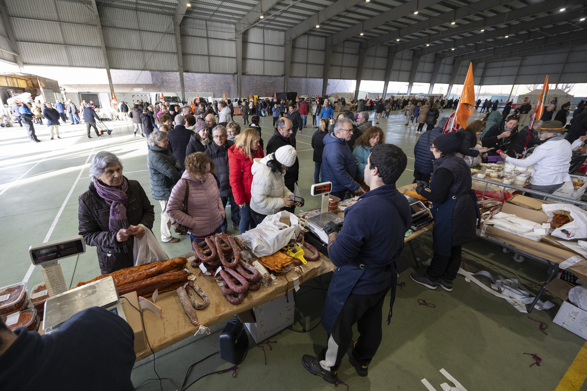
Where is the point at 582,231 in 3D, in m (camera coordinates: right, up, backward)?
(3.21, -0.40, -2.73)

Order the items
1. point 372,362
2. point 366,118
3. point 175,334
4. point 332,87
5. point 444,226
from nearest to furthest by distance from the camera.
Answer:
point 175,334 < point 372,362 < point 444,226 < point 366,118 < point 332,87

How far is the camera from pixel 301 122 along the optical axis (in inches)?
398

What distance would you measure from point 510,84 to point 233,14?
36814 mm

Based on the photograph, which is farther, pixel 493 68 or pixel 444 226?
pixel 493 68

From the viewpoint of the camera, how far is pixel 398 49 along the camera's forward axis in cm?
2883

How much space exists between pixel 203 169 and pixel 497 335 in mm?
3659

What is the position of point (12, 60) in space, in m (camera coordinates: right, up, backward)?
(-18.28, 8.76, -15.96)

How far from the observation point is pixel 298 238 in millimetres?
2596

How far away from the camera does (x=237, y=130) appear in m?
4.48

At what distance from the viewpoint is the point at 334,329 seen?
2010 mm

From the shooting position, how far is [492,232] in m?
3.22

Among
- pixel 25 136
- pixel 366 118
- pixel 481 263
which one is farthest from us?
pixel 25 136

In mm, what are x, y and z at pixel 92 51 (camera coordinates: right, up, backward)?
(-14893, 10685, -18203)

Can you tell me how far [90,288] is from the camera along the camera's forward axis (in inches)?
53.0

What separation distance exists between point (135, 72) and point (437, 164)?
83.4 ft

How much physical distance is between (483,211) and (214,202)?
3.77 metres

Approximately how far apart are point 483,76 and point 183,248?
48253 millimetres

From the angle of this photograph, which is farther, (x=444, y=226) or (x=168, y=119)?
(x=168, y=119)

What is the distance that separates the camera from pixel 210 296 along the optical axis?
6.28 feet

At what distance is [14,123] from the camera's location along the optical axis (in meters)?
16.7

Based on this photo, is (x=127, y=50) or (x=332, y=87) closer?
(x=127, y=50)

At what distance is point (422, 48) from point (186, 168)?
37.4 metres
